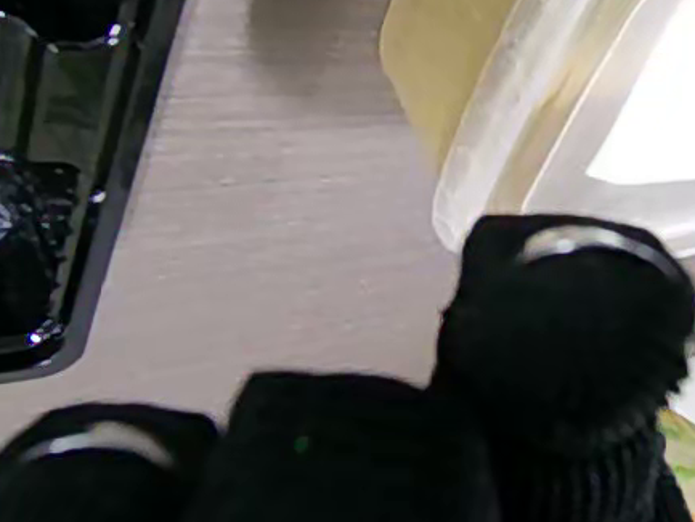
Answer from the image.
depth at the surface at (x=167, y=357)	12 in.
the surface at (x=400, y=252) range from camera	12 in.
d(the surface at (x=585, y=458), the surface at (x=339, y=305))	10 in.
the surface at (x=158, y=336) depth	11 in.
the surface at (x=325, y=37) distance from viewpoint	9 in.
